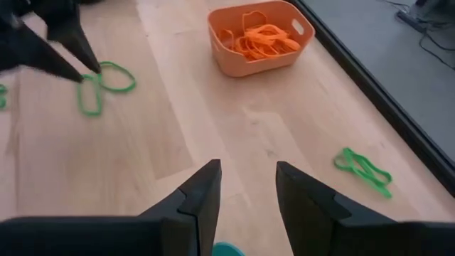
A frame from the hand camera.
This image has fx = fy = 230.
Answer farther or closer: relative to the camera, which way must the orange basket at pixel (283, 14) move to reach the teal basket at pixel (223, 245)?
closer

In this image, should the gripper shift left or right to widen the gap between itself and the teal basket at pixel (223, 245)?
right

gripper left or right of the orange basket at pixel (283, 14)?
left

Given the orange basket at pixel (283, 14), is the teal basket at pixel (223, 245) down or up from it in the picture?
down

